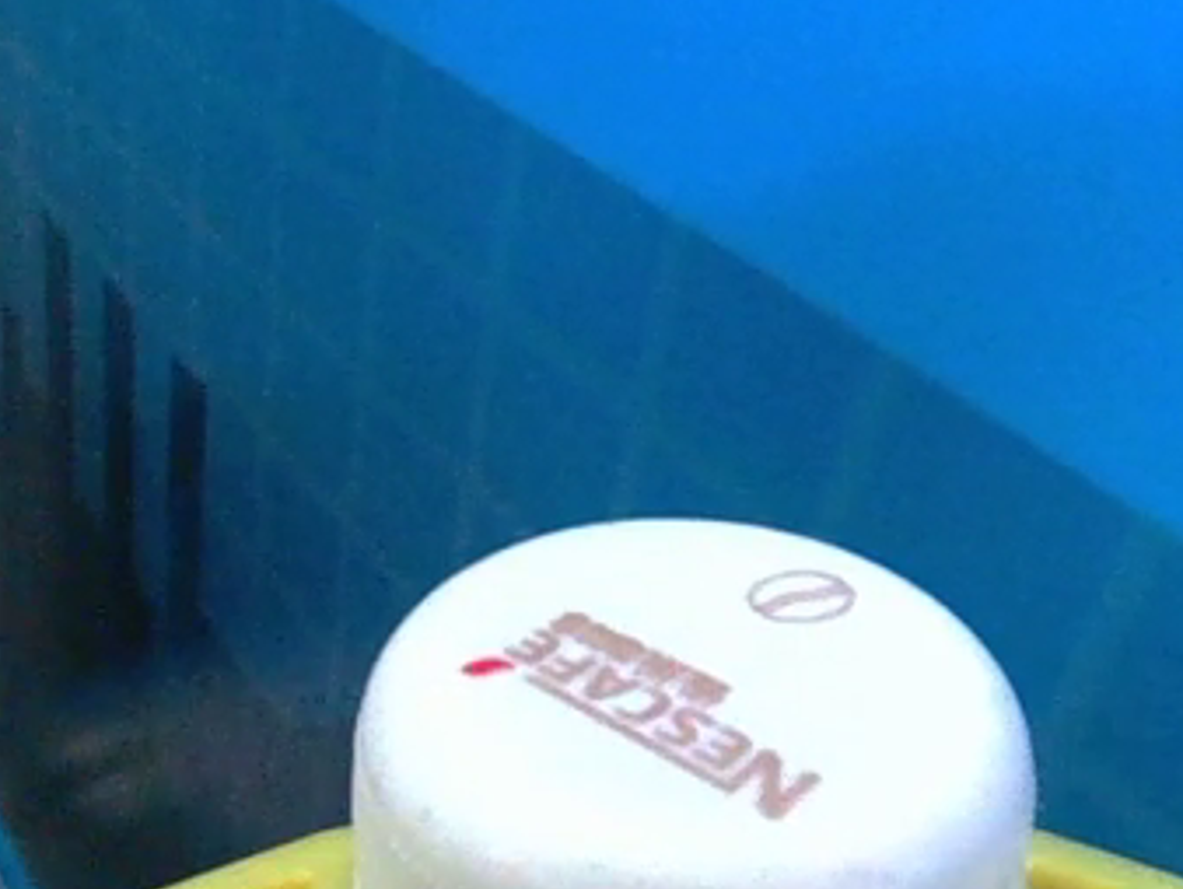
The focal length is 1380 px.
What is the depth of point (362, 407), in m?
0.265
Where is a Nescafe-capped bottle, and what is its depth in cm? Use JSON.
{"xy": [694, 841], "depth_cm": 5.7}
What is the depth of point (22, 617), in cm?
49.2
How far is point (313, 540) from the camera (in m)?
0.295
